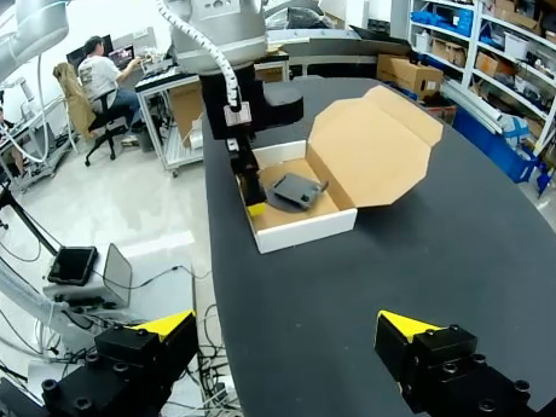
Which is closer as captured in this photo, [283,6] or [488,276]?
[488,276]

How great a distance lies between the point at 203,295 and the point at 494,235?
1067 millimetres

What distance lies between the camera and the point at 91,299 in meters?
0.841

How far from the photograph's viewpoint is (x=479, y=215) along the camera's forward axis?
37.0 cm

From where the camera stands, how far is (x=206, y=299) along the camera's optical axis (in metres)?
1.030

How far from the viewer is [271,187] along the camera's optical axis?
43.7 centimetres

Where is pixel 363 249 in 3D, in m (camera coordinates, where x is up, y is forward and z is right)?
(-0.058, 0.342, 0.120)

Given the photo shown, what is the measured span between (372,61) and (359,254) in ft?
7.968

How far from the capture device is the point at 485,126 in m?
1.732

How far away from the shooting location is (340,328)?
0.873 feet

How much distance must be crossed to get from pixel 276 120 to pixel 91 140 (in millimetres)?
3239

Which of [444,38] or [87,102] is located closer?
[87,102]

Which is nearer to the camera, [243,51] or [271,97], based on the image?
[243,51]

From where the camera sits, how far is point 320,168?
438mm

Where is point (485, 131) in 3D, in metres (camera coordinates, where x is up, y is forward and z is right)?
(0.772, 1.756, 1.977)

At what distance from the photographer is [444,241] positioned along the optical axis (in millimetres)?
340

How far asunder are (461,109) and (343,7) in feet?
6.660

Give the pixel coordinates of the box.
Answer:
[295,216]
